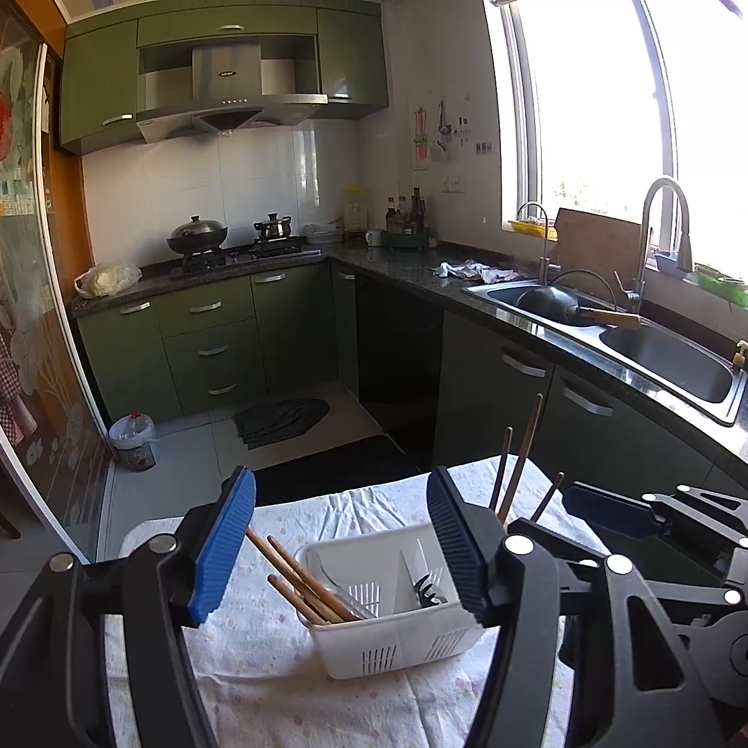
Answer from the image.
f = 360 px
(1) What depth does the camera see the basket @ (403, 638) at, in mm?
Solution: 191 mm
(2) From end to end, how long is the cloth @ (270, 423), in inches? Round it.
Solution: 20 in
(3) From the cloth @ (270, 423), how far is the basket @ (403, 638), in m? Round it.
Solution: 1.70 m
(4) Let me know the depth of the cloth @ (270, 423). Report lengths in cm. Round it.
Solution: 184 cm
